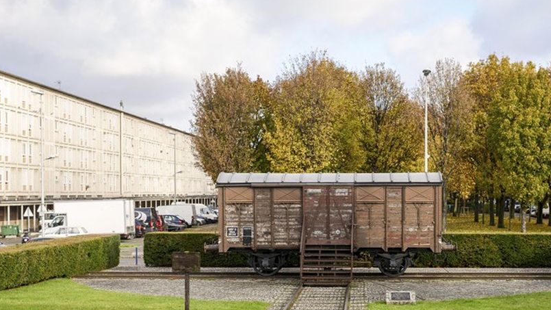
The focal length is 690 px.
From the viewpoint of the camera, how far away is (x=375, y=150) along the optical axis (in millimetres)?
53233

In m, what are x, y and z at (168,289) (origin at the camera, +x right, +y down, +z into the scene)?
(-3.86, 4.86, 25.04)

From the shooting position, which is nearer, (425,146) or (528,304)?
(528,304)

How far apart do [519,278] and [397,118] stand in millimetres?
27384

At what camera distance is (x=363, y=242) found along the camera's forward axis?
89.7 ft

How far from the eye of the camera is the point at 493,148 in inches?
2142

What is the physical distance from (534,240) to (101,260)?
64.8ft

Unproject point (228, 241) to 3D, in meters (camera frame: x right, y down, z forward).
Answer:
(-1.90, 3.52, 28.00)

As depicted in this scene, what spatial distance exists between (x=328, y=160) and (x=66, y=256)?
998 inches

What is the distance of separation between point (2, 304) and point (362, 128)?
36728mm

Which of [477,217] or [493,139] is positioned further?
[477,217]

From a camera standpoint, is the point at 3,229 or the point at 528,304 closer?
the point at 528,304

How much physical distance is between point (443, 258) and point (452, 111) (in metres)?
23.2

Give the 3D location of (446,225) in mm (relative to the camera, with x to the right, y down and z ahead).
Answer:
(15429, 6350, 62059)

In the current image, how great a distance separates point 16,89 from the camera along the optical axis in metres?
75.3

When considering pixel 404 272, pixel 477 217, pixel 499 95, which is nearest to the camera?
pixel 404 272

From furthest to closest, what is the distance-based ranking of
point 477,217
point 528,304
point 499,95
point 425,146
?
point 477,217 → point 499,95 → point 425,146 → point 528,304

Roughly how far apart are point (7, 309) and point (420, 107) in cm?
3984

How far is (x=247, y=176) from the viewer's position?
28634 millimetres

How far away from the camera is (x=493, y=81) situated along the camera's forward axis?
59.4 meters

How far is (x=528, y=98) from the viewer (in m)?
51.4

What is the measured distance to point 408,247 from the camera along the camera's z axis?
27.3 m

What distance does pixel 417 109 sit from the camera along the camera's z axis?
5288cm
